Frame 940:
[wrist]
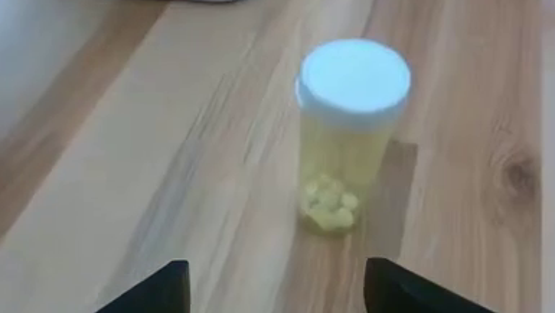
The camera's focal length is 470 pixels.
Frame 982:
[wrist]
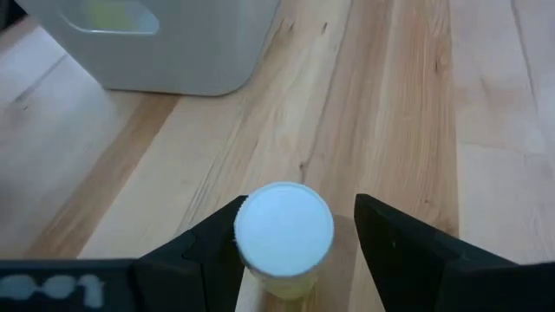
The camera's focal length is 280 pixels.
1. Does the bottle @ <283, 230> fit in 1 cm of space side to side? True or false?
false
